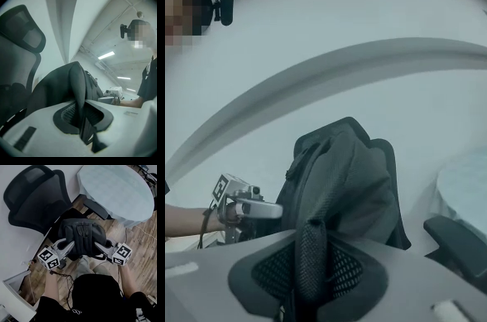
Tell me the distance from the viewpoint to point (201,214). Use inches. A rough figure will do.
about 8 inches
Check: point (312,118) nearer than 40 inches to camera? True or false?
true
I need to know if point (414,143) is closer than 39 inches to the camera. True or false?
true
